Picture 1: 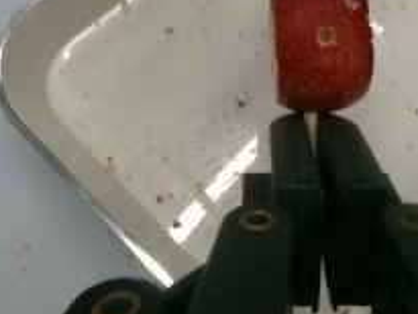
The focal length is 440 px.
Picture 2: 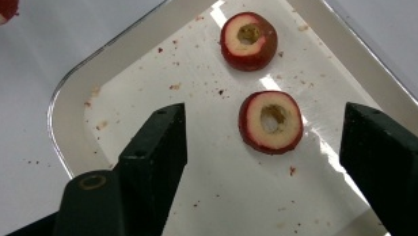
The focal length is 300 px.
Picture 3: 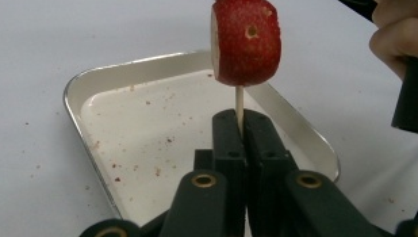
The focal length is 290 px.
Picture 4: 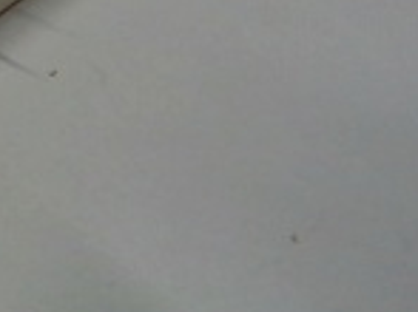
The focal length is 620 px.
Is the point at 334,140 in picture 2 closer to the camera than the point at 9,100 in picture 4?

yes

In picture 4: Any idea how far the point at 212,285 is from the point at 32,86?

88 mm

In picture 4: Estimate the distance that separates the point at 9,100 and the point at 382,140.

104 mm

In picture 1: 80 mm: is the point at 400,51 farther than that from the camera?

yes

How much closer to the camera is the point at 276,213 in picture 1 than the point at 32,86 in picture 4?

109 mm

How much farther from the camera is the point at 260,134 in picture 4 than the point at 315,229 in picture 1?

84 mm

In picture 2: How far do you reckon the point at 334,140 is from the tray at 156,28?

110 mm

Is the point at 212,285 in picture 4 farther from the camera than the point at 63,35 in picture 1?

no

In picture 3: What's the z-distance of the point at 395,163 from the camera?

243 mm

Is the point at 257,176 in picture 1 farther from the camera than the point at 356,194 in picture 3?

no

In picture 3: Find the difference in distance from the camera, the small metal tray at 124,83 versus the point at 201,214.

162 mm

